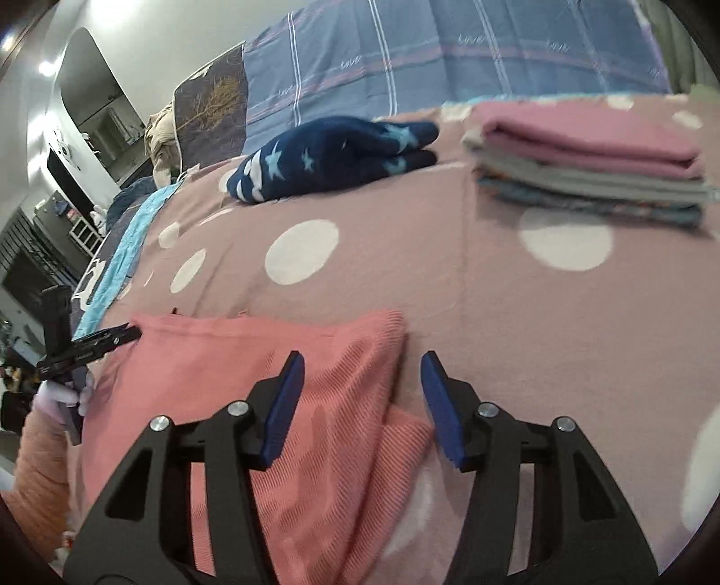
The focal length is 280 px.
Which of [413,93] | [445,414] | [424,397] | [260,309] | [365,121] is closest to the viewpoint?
[445,414]

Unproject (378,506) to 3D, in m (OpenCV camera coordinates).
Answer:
(0.007, 0.094, 0.087)

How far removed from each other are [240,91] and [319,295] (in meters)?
1.072

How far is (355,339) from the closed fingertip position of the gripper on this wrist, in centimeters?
1.2

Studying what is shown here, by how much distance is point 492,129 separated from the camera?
13.3cm

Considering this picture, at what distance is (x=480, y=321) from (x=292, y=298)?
0.127 m

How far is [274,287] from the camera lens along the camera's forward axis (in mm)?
207

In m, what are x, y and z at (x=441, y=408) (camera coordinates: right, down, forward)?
(0.028, 0.043, 0.085)

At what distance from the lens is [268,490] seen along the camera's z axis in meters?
0.106

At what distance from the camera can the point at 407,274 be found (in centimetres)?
16.7

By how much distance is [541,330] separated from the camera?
111 mm

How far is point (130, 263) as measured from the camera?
532mm

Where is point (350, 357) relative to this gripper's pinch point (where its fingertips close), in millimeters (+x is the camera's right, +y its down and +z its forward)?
(-6, -1, 2)

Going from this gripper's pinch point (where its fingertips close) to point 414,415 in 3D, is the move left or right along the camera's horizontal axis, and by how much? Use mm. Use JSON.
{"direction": "right", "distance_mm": 23}

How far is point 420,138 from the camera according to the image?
0.324m

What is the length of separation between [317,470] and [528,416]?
97 mm

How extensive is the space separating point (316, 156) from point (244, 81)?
925 mm

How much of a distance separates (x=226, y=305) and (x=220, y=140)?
101.4cm

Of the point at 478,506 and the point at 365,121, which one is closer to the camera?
the point at 478,506

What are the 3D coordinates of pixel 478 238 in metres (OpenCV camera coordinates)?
(0.074, -0.029, 0.162)

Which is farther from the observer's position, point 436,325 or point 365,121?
point 365,121

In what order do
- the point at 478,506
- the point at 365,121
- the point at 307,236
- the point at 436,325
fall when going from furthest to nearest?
the point at 365,121, the point at 307,236, the point at 436,325, the point at 478,506

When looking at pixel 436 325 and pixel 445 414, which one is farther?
pixel 436 325

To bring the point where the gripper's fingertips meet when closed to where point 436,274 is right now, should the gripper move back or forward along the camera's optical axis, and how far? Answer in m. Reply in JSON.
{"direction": "forward", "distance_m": 0.029}

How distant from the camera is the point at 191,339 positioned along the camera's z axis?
0.682 feet

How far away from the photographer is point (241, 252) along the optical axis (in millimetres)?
265

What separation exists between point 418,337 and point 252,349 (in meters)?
0.110
